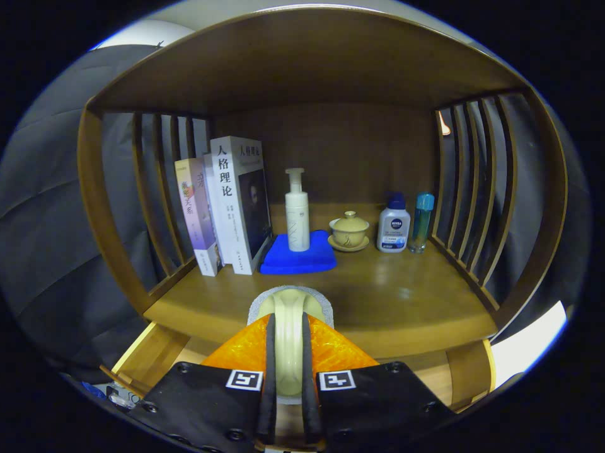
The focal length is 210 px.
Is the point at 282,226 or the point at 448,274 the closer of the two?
the point at 448,274

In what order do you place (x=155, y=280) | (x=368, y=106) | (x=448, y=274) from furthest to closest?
1. (x=155, y=280)
2. (x=368, y=106)
3. (x=448, y=274)

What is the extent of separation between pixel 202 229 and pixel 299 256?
0.18 m

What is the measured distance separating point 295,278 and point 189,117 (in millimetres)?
426

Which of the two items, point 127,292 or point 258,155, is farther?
point 258,155

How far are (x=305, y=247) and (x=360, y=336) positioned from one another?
0.22 meters

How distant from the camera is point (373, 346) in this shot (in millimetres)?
187

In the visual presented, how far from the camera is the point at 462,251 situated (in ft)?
0.99

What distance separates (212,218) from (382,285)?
310mm

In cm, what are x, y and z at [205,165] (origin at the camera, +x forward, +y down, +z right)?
(30.0, -11.7, -15.8)

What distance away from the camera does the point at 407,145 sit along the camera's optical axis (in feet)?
1.28

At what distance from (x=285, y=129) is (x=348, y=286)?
38.7 cm

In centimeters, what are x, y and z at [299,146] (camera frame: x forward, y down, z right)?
(42.5, -20.2, -0.4)

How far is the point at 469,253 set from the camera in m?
0.28

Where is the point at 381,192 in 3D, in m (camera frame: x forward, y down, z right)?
(0.443, -0.089, 0.181)

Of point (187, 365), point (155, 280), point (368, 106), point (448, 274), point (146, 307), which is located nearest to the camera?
point (187, 365)

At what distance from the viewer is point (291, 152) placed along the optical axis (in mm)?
431

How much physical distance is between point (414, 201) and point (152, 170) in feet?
1.81

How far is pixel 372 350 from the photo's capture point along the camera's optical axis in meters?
0.18

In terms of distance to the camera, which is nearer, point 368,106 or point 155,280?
point 368,106

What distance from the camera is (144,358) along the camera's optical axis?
0.17m

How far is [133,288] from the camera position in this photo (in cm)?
21.5

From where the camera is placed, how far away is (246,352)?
0.269 ft
